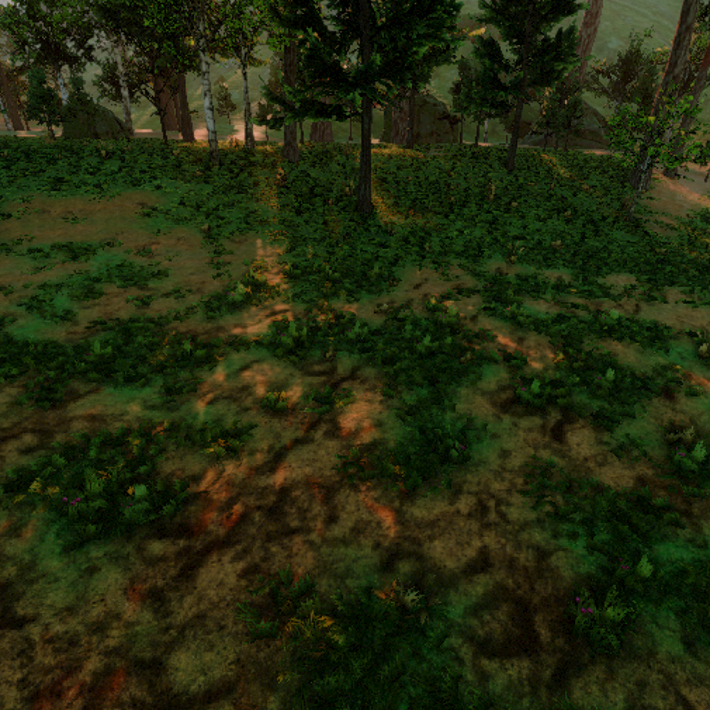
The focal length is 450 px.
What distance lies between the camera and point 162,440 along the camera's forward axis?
762 centimetres

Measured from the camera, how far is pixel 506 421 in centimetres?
799

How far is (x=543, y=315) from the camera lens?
11883 mm

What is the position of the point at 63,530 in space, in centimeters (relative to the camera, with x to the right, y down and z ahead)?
(-370, 224, 607)

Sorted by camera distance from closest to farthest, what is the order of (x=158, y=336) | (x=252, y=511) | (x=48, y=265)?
(x=252, y=511)
(x=158, y=336)
(x=48, y=265)

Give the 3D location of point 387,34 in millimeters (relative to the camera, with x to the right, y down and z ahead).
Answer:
(1172, -11316, 15507)

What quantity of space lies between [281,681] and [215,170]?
20219 mm

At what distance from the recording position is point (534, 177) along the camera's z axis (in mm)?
23375

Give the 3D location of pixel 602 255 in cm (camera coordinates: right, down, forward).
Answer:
(987, -398, 1719)

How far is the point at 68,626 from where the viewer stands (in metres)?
5.05

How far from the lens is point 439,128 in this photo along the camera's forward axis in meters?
38.1

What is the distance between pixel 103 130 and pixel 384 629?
3576cm

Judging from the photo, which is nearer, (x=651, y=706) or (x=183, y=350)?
(x=651, y=706)

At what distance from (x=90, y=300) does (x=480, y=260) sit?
12.5 m

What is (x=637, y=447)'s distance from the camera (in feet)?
24.1

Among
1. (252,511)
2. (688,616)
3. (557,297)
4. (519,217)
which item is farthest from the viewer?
(519,217)

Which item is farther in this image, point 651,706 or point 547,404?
point 547,404

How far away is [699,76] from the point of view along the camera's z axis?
2538 cm

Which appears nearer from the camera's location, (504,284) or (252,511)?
(252,511)

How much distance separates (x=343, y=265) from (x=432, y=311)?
4416 millimetres

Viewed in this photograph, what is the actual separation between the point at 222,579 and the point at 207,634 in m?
0.63

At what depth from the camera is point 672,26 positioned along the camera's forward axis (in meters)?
59.5

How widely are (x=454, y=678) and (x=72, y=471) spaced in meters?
5.87
